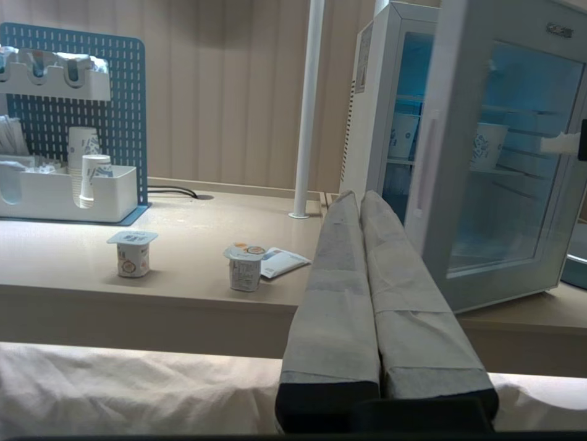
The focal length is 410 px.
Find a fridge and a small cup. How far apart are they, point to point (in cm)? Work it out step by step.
Fridge: pixel (476, 85), depth ≈ 49.0 cm
Small cup: pixel (245, 255), depth ≈ 63.3 cm
Difference in the image plane ≈ 37.5 cm
Depth difference = 63.3 − 49.0 = 14.3 cm
Straight-line distance = √(difference in the image plane² + depth difference²) = √(37.5² + 14.3²) = 40.1 cm
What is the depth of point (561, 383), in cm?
89.3
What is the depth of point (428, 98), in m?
0.517
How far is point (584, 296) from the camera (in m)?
0.774
